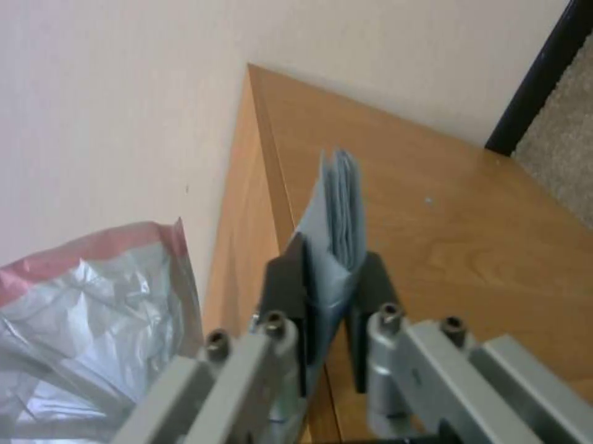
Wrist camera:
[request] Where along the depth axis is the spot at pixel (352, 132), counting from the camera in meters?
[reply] 0.340
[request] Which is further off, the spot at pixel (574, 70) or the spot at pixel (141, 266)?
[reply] spot at pixel (574, 70)
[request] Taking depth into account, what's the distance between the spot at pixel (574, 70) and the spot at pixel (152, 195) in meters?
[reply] 0.618
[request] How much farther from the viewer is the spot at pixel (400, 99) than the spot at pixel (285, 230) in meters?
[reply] 0.247
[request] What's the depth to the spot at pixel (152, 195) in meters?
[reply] 0.424
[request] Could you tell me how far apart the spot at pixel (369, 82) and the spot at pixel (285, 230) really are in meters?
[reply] 0.292
